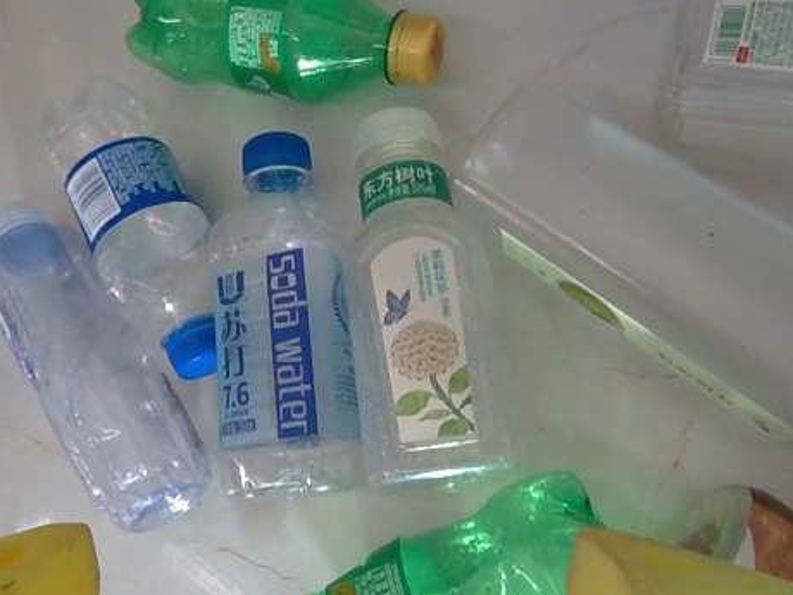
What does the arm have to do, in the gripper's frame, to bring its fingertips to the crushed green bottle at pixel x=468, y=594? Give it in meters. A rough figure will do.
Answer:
right by 0.05 meters, down by 0.11 meters and forward by 0.09 meters
